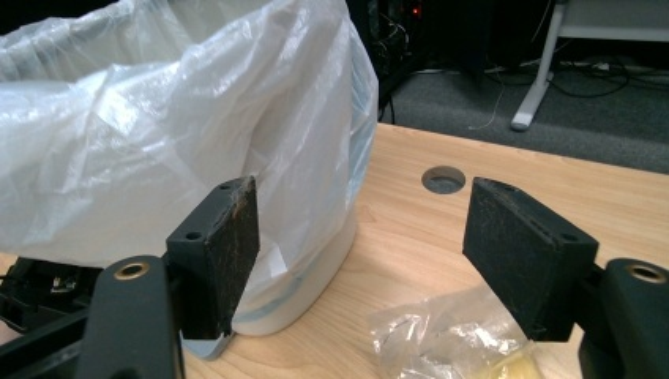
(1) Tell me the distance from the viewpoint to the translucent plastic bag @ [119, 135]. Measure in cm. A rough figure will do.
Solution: It's roughly 13cm from the lens.
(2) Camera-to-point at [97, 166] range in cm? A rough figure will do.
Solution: I'd estimate 13cm.
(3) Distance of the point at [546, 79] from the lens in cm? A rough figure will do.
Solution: 156cm or so.
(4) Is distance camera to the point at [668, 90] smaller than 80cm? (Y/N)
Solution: N
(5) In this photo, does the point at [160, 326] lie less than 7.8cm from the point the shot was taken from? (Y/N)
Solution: Y
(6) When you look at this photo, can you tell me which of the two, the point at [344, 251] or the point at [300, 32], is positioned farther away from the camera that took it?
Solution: The point at [344, 251] is the farther one.
